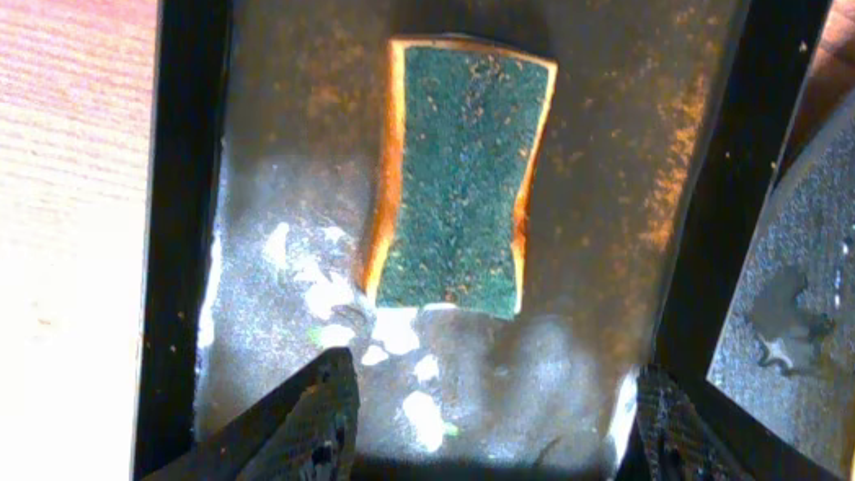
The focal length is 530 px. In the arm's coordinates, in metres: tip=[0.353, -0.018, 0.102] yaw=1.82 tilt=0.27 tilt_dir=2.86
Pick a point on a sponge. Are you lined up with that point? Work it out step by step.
Sponge: at (470, 88)
Where the gripper would land: (461, 236)
Offset right in the picture ≈ 0.003 m
Offset up in the picture ≈ 0.049 m
Picture right, in the arm's axes = (cos(yaw), sin(yaw)) = (cos(1.82), sin(1.82)) = (-0.247, 0.969)
Picture up, in the arm's axes = (-sin(yaw), cos(yaw)) = (-0.969, -0.247)
Move = offset right × picture right + offset up × picture up = 0.003 × (-0.247, 0.969) + 0.049 × (-0.969, -0.247) = (-0.048, -0.009) m
Target = tip + move = (0.353, -0.018) + (-0.048, -0.009) = (0.305, -0.027) m
Distance to move = √((-0.048)² + (-0.009)²) = 0.049 m
Lined up (within 0.02 m)? 0.049 ≥ 0.02, so no
